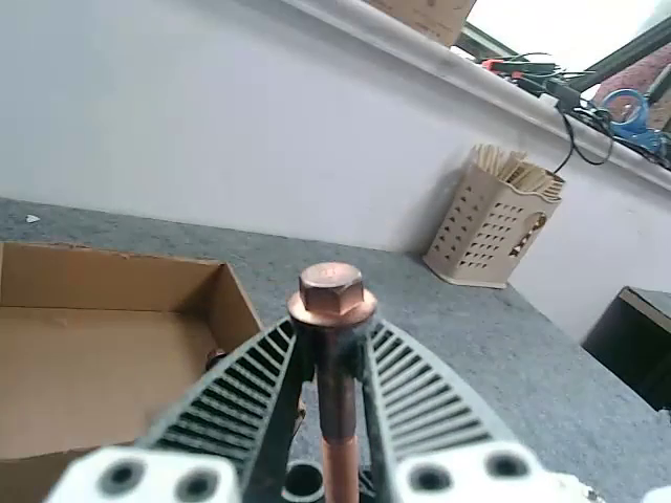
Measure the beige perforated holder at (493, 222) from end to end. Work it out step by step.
Physical size ≈ 15.2 cm
Edge pixels: (465, 284), (512, 188)
Size in pixels = √((512 − 465)² + (284 − 188)²) = 107 px
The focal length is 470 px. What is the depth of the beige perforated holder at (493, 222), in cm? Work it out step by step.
Distance from the camera = focal length × physical size ÷ size in pixels = 470 × 15.2 ÷ 107 = 66.8 cm
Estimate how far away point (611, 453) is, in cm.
46.9
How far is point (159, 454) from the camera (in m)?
0.077
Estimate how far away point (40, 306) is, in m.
0.316
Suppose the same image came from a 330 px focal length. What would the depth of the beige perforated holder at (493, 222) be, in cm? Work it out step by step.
Distance from the camera = focal length × physical size ÷ size in pixels = 330 × 15.2 ÷ 107 = 46.9 cm
